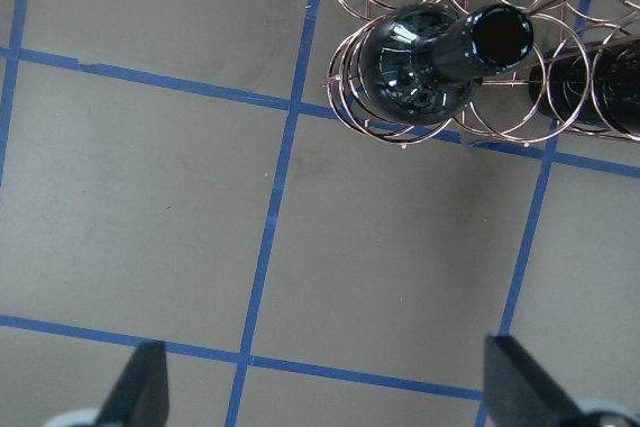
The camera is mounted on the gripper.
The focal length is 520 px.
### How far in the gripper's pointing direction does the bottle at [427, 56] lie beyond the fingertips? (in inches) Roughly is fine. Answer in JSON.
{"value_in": 5}

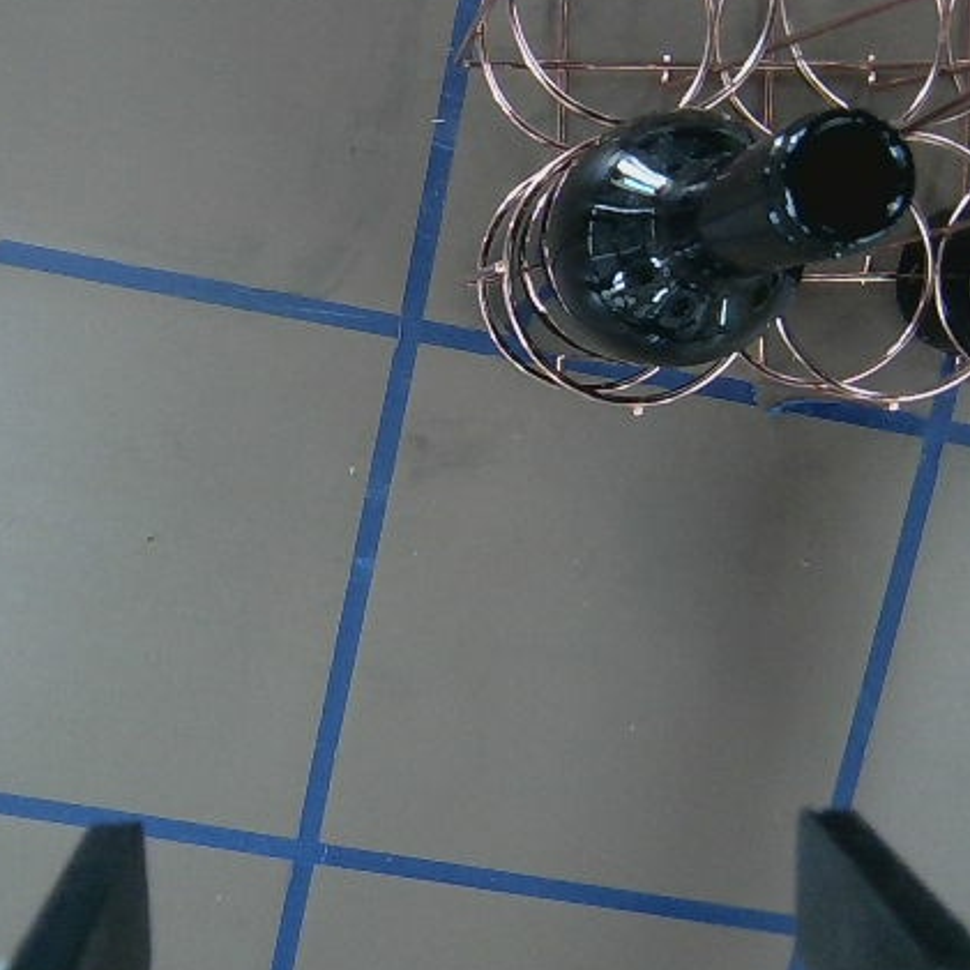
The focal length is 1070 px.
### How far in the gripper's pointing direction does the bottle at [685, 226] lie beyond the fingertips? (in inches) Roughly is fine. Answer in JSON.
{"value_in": 4}

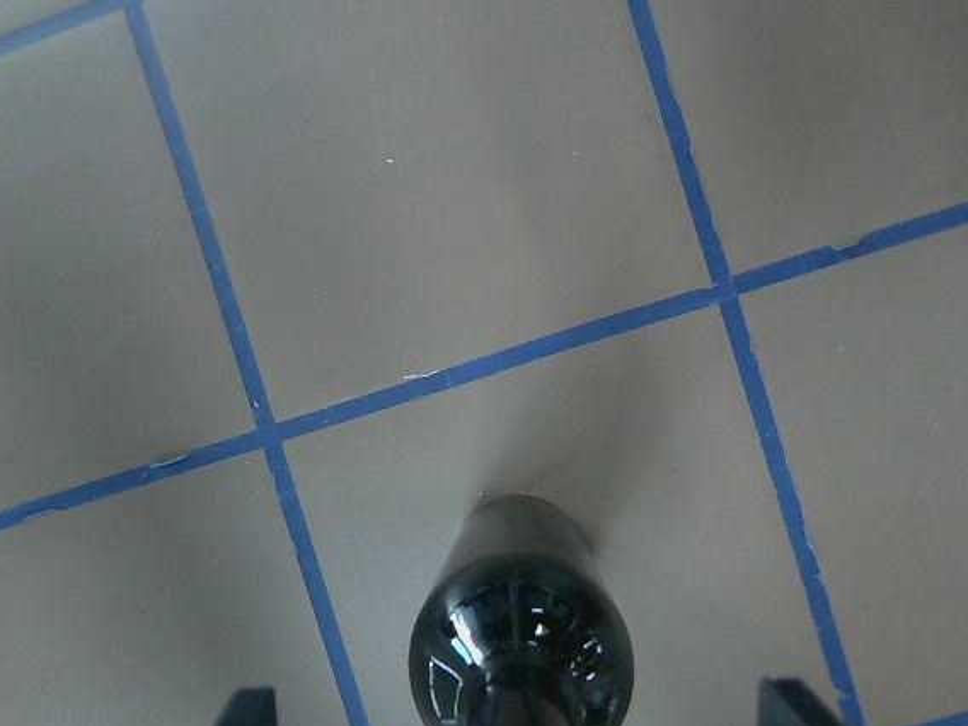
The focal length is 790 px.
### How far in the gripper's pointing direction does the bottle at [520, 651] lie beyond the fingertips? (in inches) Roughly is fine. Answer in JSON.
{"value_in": 3}

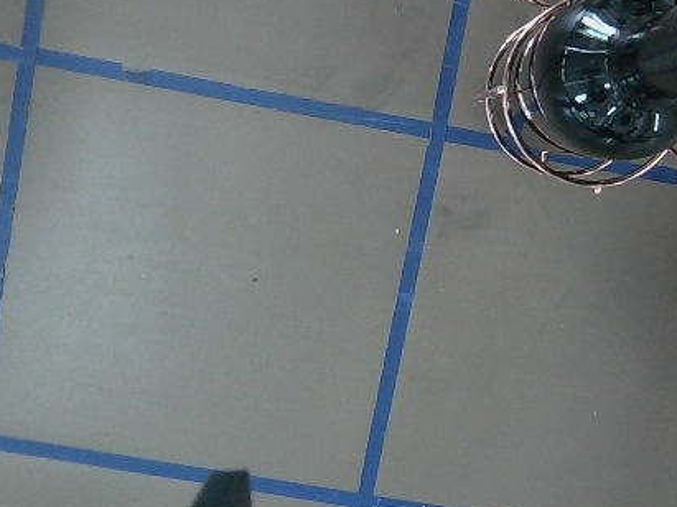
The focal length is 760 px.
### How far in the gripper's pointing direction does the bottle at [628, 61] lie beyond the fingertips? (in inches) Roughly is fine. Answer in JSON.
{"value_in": 5}

